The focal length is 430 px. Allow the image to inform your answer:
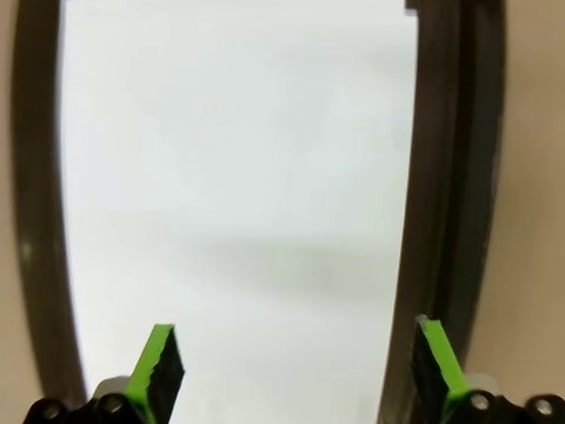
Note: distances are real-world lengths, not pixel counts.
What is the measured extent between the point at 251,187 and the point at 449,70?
0.12 meters

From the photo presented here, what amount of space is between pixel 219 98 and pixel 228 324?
0.13 metres

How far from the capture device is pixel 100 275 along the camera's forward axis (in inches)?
10.39

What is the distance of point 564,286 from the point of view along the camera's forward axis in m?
0.21

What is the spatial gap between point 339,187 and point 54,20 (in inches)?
8.43

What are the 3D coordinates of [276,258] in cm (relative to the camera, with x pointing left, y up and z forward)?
(0.4, -2.6, 23.6)

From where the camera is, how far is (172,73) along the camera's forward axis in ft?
0.75

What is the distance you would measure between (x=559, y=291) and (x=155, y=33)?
283 millimetres

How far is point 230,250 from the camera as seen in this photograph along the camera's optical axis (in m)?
0.24

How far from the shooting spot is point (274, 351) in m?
0.25

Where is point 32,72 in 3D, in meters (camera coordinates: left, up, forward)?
(0.163, 0.089, 0.232)

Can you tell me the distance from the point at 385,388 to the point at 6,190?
300mm

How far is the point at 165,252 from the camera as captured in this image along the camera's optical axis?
0.820 feet

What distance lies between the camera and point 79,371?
11.26 inches

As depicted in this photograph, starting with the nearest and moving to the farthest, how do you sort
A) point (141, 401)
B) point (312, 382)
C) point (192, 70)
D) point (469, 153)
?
point (141, 401)
point (469, 153)
point (192, 70)
point (312, 382)

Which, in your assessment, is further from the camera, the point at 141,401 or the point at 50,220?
the point at 50,220

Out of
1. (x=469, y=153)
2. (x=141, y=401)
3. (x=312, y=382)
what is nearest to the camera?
(x=141, y=401)

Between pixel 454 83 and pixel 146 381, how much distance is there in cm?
19.2

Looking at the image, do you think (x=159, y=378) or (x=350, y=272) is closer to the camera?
(x=159, y=378)

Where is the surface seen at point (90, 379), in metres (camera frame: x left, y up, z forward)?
(0.148, -0.129, 0.286)

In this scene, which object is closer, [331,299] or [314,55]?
[314,55]

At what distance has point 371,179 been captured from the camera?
217 mm

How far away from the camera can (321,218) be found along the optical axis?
226mm
